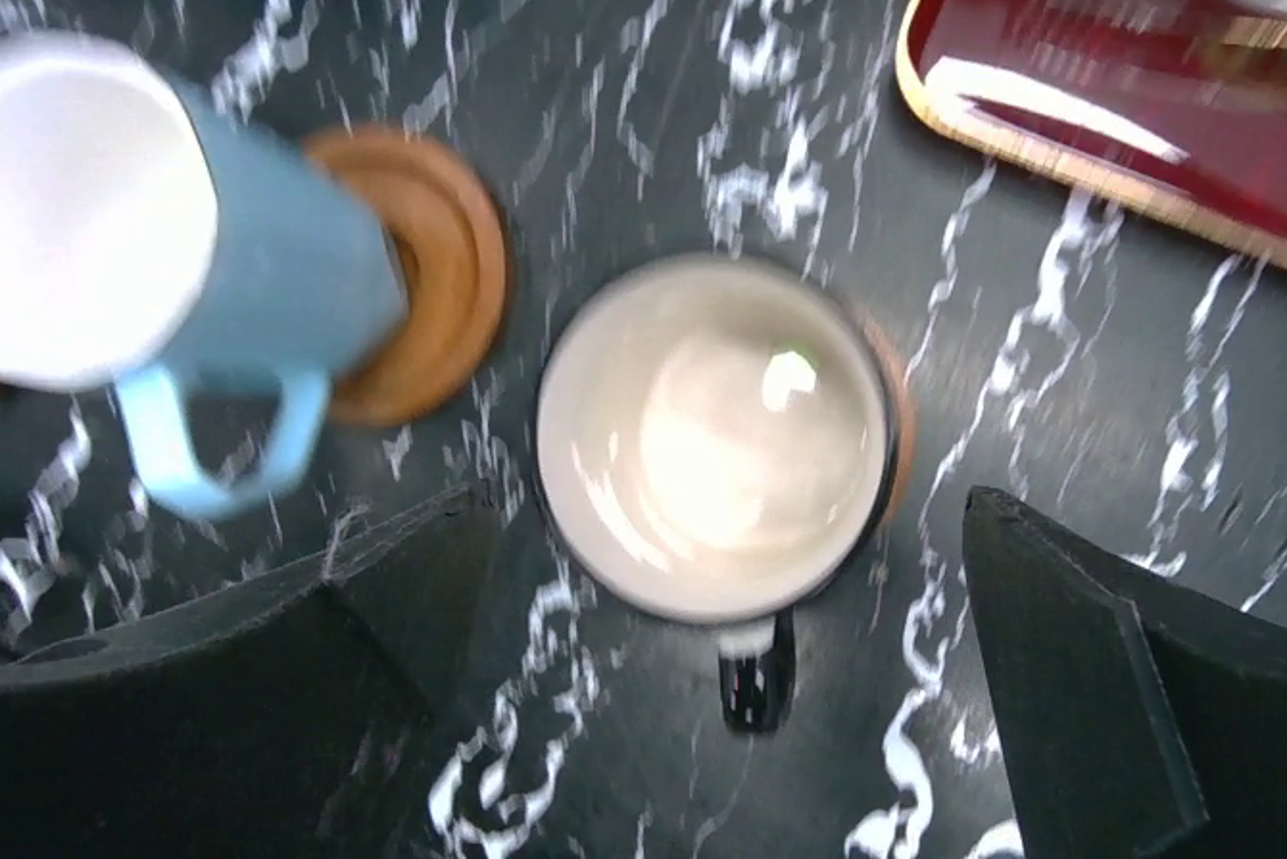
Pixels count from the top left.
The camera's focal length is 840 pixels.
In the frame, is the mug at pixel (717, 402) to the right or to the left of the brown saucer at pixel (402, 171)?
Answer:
right
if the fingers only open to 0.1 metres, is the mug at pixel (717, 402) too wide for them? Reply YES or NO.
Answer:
NO.
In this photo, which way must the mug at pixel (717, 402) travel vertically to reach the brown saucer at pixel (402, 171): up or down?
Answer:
up
